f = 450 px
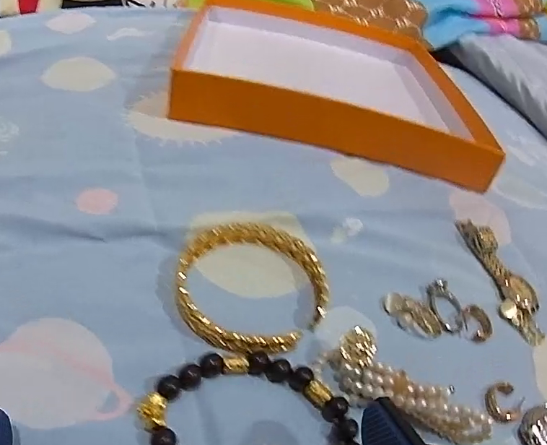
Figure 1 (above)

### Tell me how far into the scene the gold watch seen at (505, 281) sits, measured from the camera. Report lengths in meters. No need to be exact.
0.21

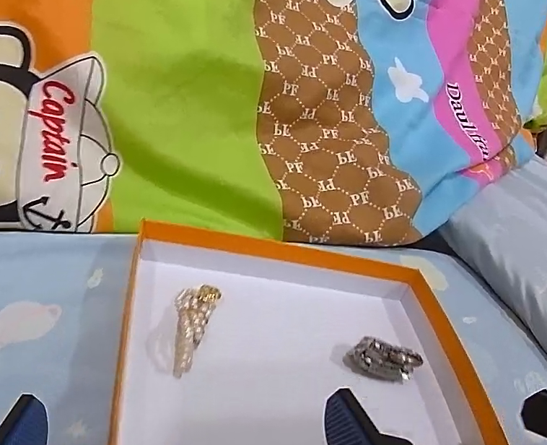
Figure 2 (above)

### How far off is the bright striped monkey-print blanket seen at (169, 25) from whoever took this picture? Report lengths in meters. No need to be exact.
0.33

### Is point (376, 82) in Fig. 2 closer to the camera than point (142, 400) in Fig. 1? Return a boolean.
false

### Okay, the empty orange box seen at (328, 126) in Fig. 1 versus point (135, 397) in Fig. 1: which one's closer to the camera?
point (135, 397) in Fig. 1

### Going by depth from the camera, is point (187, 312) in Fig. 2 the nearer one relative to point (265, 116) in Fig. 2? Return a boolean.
true

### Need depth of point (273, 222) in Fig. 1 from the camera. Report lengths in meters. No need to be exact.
0.20

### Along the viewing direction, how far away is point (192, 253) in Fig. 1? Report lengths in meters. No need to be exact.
0.17

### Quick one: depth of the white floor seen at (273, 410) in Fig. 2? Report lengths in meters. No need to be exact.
0.21

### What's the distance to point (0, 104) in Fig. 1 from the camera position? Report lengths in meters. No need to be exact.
0.22

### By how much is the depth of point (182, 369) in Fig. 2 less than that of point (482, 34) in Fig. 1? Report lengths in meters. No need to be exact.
0.32

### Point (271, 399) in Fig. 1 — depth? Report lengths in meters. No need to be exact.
0.14

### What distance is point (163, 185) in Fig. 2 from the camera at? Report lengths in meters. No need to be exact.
0.35

